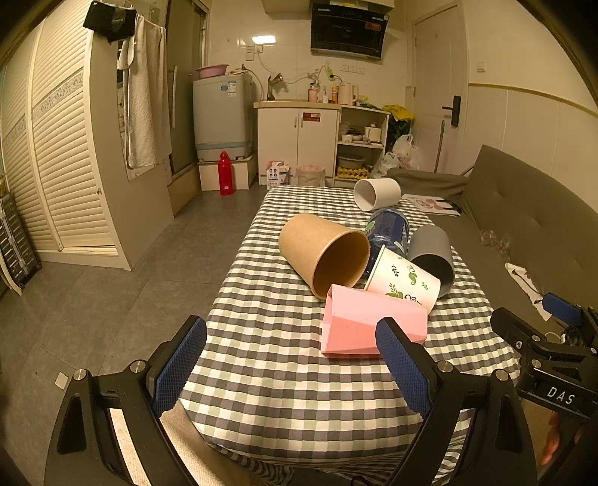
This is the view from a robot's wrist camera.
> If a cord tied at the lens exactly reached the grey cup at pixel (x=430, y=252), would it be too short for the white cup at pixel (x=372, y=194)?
yes
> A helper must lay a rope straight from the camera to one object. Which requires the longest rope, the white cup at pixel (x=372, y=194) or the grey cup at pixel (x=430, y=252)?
the white cup
